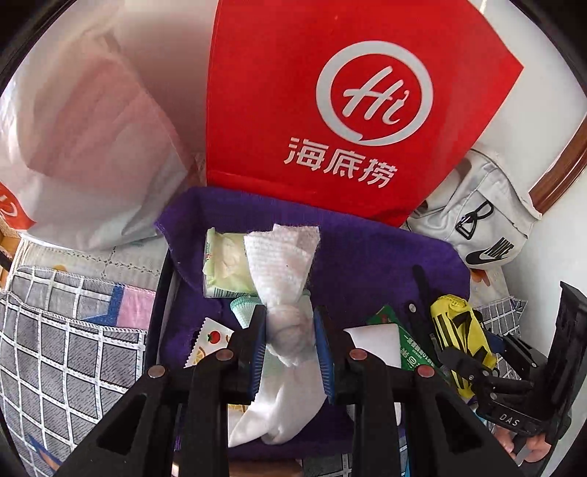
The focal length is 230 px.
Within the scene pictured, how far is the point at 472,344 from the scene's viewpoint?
15.6 centimetres

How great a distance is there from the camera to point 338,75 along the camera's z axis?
0.10m

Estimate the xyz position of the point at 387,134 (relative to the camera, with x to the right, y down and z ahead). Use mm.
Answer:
(73, -91, 141)

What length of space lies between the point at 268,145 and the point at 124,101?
4.46 inches

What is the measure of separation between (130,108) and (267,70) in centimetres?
9.2

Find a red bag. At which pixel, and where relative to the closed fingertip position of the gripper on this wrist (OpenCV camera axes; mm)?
(294, 92), offset (3, -140, -13)

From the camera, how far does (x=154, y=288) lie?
16.8 centimetres

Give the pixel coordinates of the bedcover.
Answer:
(73, 330)

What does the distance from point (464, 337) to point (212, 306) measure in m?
0.23

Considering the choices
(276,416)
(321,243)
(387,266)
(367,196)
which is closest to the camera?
(276,416)

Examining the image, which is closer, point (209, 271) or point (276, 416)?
point (276, 416)

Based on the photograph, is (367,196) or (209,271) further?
(367,196)

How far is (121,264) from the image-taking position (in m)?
0.17

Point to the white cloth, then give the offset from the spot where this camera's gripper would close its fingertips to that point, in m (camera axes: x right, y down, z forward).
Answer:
(283, 264), offset (-0.004, -0.029, -0.001)

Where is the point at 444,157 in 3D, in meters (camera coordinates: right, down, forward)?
(0.139, -0.087, 0.154)

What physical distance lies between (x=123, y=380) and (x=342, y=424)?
0.604 feet

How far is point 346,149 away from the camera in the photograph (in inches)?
6.19

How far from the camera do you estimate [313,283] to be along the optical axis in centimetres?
20.6

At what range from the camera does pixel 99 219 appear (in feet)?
0.41

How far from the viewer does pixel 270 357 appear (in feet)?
0.43
